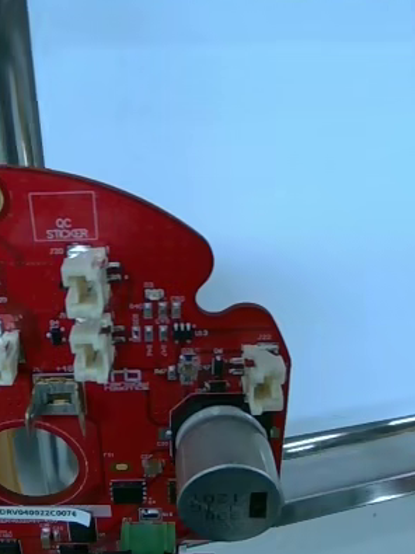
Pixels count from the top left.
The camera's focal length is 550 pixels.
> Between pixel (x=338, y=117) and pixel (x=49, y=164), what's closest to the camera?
pixel (x=49, y=164)
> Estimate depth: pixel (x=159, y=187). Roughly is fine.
10in
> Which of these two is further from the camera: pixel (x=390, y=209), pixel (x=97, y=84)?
pixel (x=390, y=209)
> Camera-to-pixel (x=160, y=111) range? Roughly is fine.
9in
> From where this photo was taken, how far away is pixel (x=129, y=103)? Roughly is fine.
9in
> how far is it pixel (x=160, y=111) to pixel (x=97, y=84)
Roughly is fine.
1in
